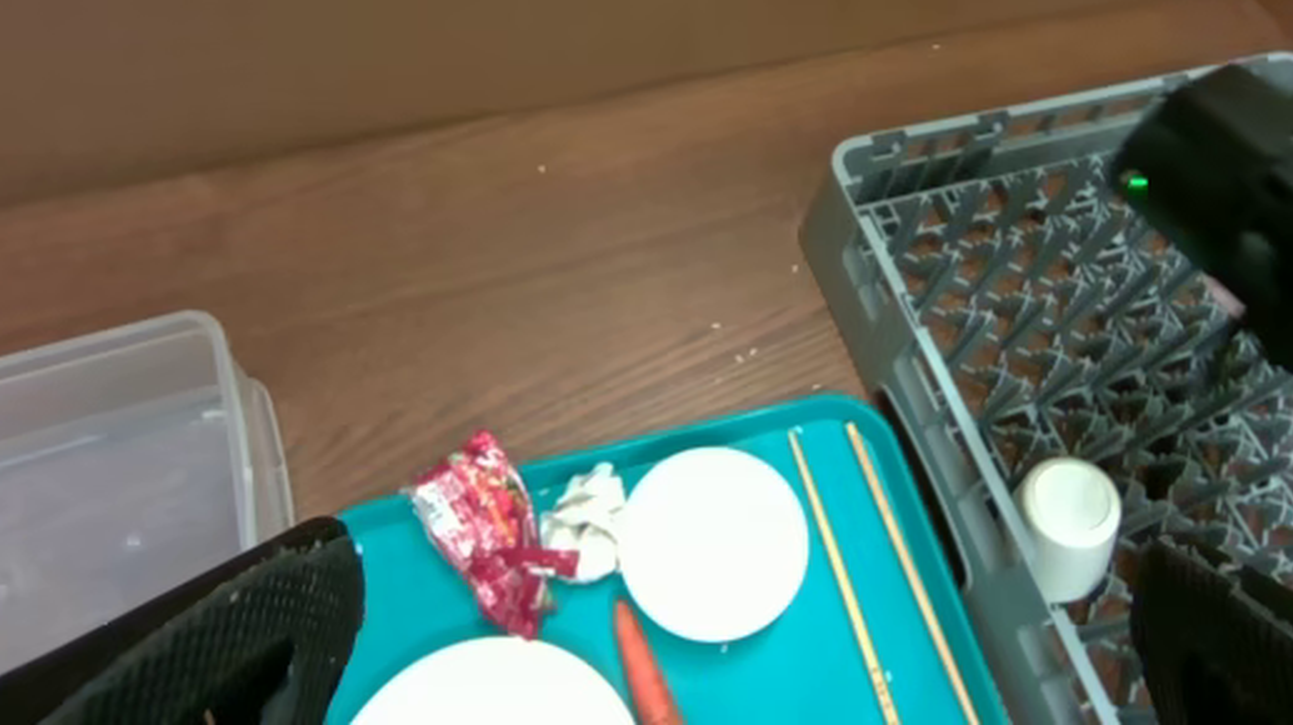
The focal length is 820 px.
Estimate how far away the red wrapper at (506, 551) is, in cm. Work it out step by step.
Actual size ≈ 11.4 cm
Opposite edges: (444, 464), (546, 606)
Apparent size = √((546 − 444)² + (606 − 464)²) = 175 px
Distance = focal length × actual size ÷ apparent size = 820 × 11.4 ÷ 175 = 53.4 cm
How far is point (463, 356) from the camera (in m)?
0.609
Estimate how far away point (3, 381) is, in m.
0.467
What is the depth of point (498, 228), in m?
0.669
